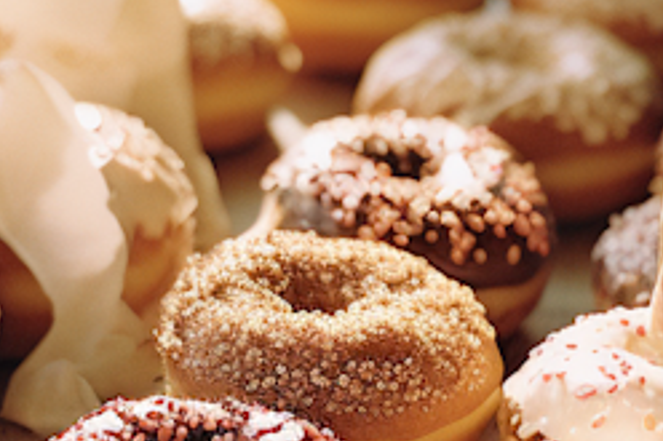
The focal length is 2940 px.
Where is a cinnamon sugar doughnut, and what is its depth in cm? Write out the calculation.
Pixel: (338, 346)
Edges: (172, 289), (498, 402)
Size in the image = √((498 - 172)² + (402 - 289)²) = 345 px
Actual size ≈ 8.9 cm
Distance from the camera = focal length · actual size / size in the image = 2940 · 8.9 / 345 = 75.8 cm
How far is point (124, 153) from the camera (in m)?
0.81
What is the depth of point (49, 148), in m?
0.79
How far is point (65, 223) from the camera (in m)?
0.79
